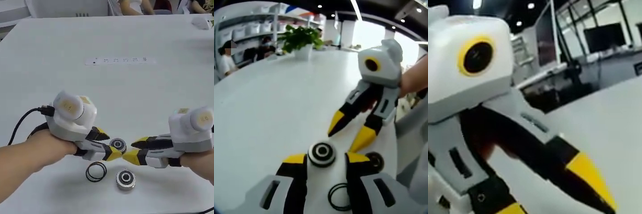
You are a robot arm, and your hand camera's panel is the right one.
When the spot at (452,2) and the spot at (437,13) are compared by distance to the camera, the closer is the spot at (437,13).
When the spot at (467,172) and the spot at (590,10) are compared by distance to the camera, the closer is the spot at (467,172).
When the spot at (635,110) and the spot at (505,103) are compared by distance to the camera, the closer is the spot at (505,103).
